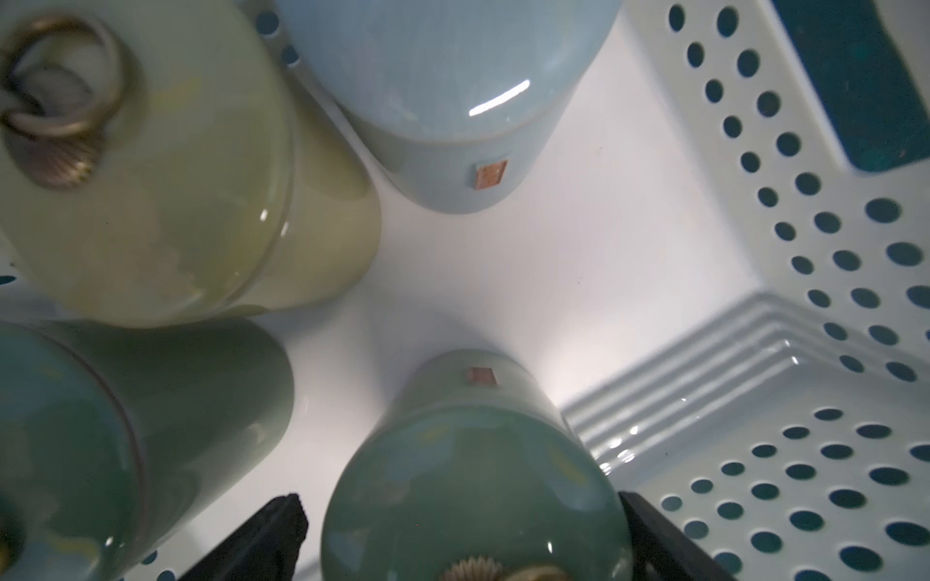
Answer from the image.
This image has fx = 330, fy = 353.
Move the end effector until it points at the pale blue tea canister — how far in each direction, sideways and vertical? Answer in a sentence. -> Translate 2 mm left and 97 mm up.
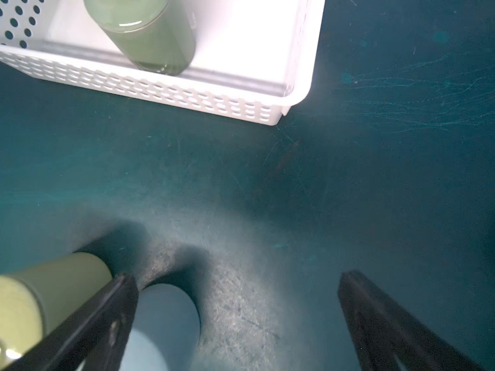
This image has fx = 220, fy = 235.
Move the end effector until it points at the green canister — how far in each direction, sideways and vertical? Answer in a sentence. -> Translate 87 mm left and 116 mm up.
